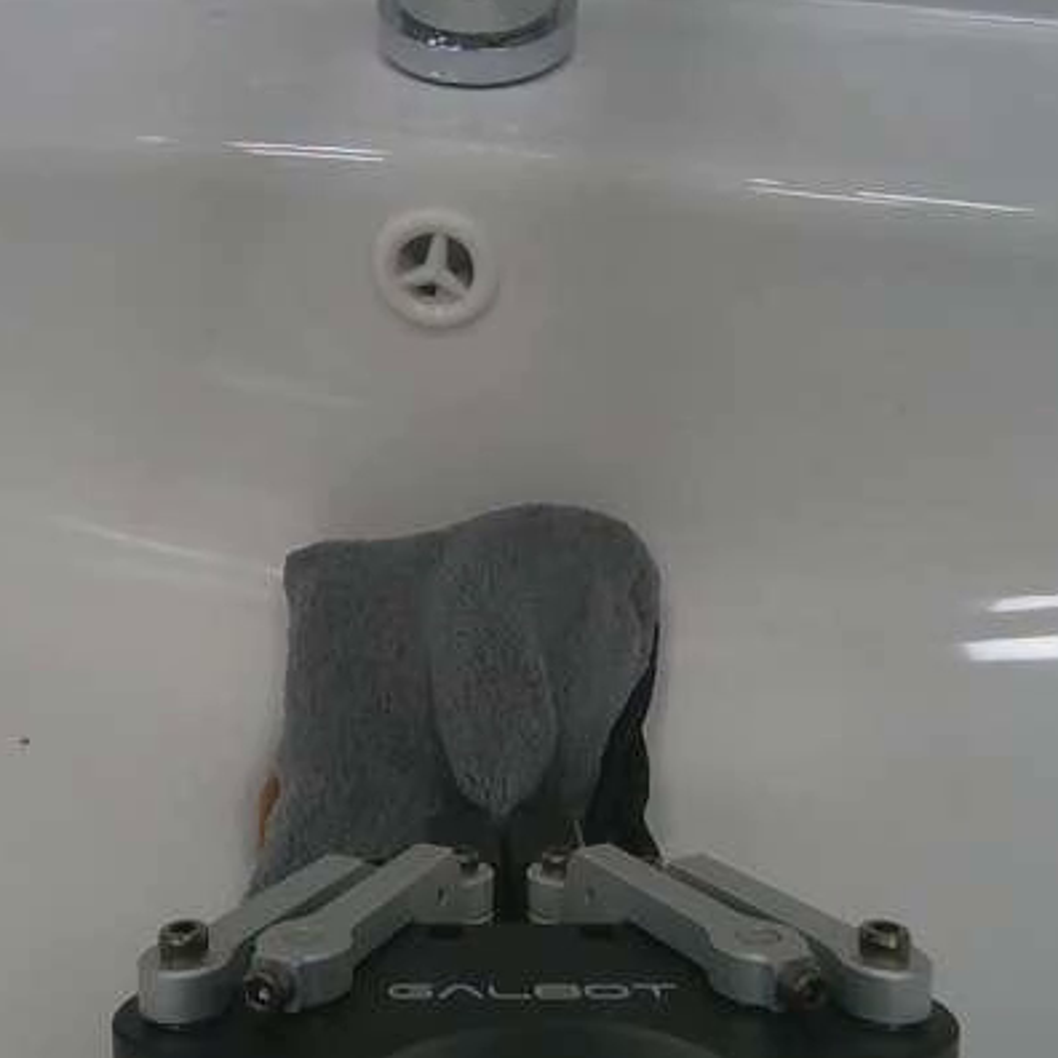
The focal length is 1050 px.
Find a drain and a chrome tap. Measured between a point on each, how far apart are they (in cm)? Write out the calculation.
Drain: pixel (436, 271), depth ~ 24.0 cm
Chrome tap: pixel (471, 12), depth ~ 24.4 cm
Gap across the image ~ 6.4 cm
Depth gap = 24.4 - 24.0 = 0.4 cm
Total distance = sqrt(gap across the image**2 + depth gap**2) = sqrt(6.4**2 + 0.4**2) = 6.4 cm
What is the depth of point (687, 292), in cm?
23.6
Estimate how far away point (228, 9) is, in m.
0.276
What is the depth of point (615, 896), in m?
0.144
